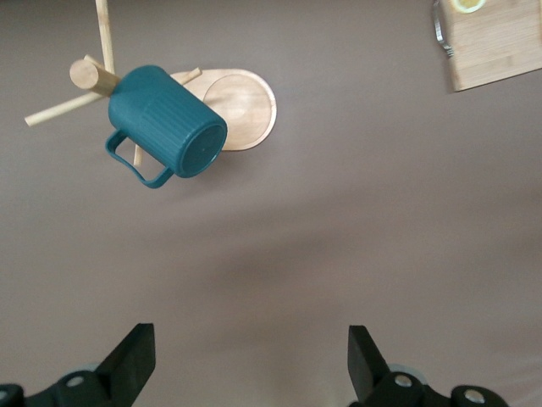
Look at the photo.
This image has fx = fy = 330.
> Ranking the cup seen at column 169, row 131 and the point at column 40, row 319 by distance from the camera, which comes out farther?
I'd go with the point at column 40, row 319.
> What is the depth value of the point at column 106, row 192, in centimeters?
Its depth is about 58.8 cm.
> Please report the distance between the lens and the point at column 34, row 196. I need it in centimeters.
Looks like 58.2 cm.
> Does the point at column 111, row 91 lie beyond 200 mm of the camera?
yes
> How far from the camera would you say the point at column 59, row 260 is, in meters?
I'd say 0.604 m.
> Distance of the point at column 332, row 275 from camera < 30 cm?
no
